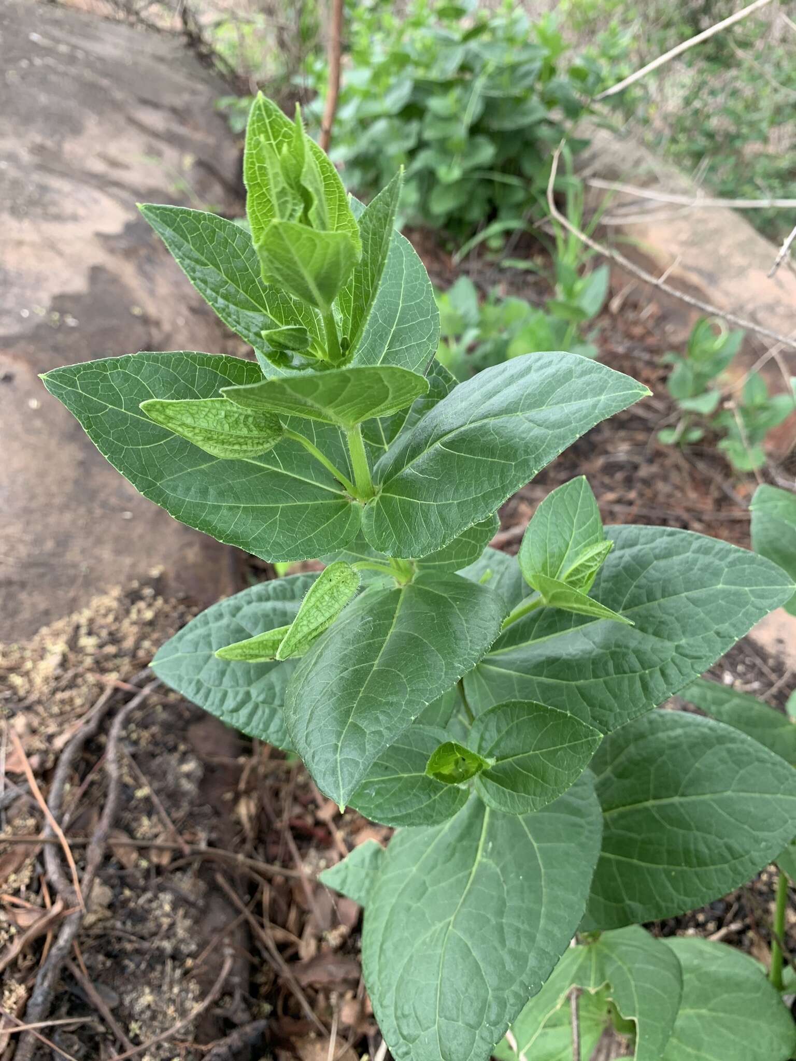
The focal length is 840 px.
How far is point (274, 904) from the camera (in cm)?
37.1
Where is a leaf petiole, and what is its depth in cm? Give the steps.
Position in the image: (322, 459)
Edge pixels: (285, 428), (356, 491)
Apparent span = sqrt((356 - 285)**2 + (491 - 428)**2) = 95 px
Real span ~ 2.3 cm
Depth = focal length * real span / apparent span = 840 * 2.3 / 95 = 20.3 cm
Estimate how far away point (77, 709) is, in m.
0.383
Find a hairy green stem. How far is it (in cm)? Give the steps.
Position in the image: (779, 933)
Edge pixels: (776, 989), (781, 870)
Apparent span = sqrt((781 - 776)**2 + (989 - 870)**2) = 119 px
Real span ~ 3.9 cm
Depth = focal length * real span / apparent span = 840 * 3.9 / 119 = 27.5 cm
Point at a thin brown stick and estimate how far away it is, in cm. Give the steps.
Position in the image: (49, 815)
Edge pixels: (11, 728), (85, 911)
Apparent span = sqrt((85 - 11)**2 + (911 - 728)**2) = 197 px
Real span ~ 8.2 cm
Depth = focal length * real span / apparent span = 840 * 8.2 / 197 = 35.0 cm
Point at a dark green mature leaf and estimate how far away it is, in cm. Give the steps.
Position in the image: (200, 481)
Edge pixels: (66, 366), (342, 546)
Apparent span = sqrt((342 - 66)**2 + (546 - 366)**2) = 330 px
Real span ~ 7.6 cm
Depth = focal length * real span / apparent span = 840 * 7.6 / 330 = 19.3 cm
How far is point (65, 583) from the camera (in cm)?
42.5
